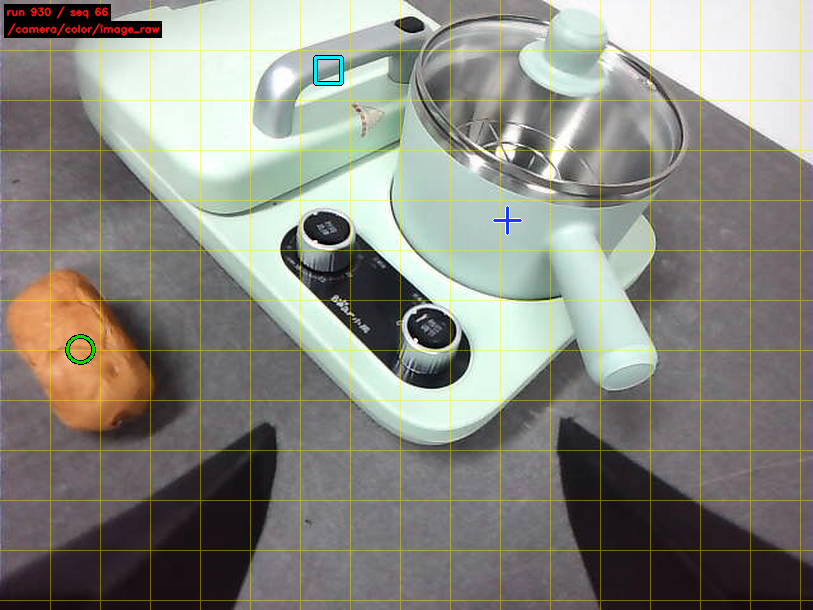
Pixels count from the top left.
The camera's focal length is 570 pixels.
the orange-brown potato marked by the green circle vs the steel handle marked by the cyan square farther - the steel handle
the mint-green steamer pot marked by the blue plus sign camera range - 29.8 cm
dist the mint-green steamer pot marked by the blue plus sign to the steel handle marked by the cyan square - 14.2 cm
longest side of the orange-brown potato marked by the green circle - 9.1 cm
